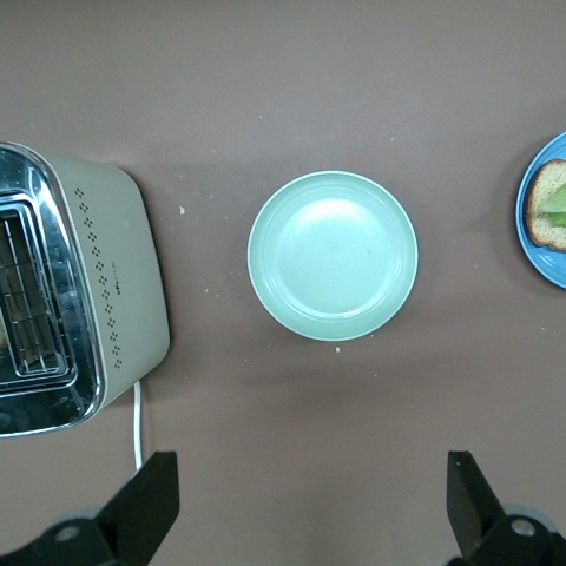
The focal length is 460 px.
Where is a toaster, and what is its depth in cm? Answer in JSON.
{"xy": [60, 254], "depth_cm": 37.3}
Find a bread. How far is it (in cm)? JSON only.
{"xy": [558, 171], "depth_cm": 52.3}
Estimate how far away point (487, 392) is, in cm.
58.6
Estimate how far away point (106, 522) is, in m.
0.113
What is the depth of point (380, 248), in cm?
54.7
